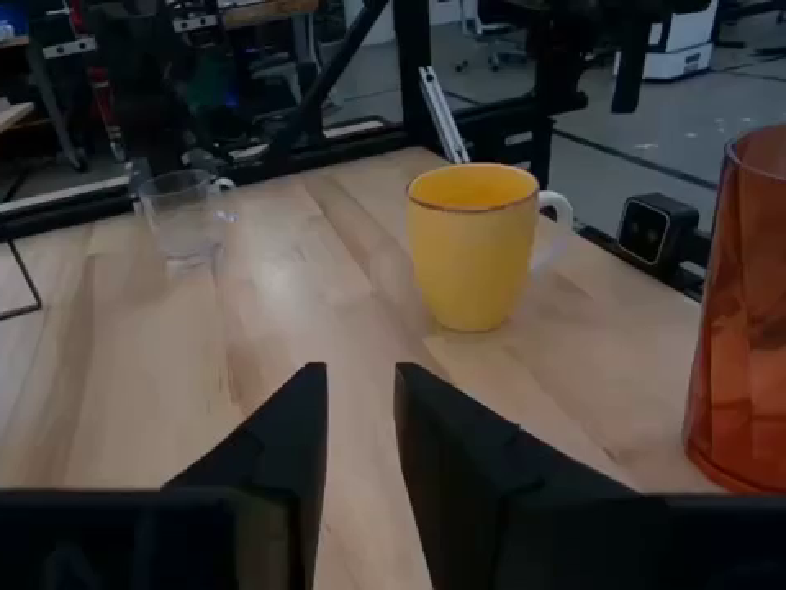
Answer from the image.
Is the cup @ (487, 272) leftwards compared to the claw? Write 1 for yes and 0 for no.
0
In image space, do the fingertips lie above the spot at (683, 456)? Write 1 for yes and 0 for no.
1.
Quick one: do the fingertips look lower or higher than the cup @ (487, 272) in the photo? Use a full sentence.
In the photo, the fingertips appear lower than the cup @ (487, 272).
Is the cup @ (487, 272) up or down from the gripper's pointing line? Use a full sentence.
In the end effector's frame, the vertical direction toward the cup @ (487, 272) is down.
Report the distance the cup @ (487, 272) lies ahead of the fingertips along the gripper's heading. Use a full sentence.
For the fingertips to be even with the cup @ (487, 272), the arm must advance 24.5 centimetres.
